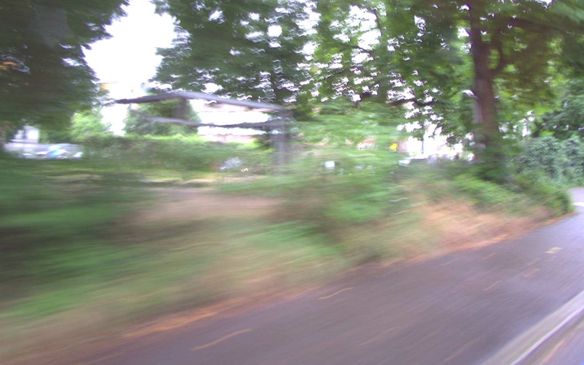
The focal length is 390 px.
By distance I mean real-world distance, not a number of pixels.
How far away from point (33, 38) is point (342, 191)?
4178 millimetres

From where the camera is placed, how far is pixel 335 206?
17.9 feet

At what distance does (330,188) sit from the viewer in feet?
18.1

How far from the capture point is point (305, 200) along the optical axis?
6452 millimetres

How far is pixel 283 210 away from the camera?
6.04 meters

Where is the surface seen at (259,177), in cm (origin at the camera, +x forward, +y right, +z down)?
(586, -49, -8)

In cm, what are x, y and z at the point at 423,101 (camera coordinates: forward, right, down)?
(2264, 778, -461)

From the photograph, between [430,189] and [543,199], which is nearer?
[430,189]

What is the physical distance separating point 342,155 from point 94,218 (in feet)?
10.5

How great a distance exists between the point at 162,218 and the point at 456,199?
5.88m

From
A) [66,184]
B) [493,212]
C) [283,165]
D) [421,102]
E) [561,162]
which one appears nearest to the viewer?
[66,184]

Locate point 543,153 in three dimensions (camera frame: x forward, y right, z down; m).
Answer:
(19.10, 12.39, -1.38)

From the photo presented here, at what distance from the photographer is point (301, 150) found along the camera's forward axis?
18.4ft

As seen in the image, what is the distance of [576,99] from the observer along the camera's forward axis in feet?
75.8

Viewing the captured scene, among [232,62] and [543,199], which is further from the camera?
[543,199]

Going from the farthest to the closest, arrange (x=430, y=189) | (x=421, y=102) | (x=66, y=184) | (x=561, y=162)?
(x=421, y=102) > (x=561, y=162) > (x=430, y=189) > (x=66, y=184)

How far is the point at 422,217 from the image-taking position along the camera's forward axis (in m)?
6.78

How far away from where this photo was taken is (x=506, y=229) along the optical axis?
8088mm

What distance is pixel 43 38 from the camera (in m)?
3.53

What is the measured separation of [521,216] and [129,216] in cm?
800

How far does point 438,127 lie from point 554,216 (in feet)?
46.8

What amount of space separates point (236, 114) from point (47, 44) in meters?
49.3

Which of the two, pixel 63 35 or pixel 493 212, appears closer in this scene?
pixel 63 35
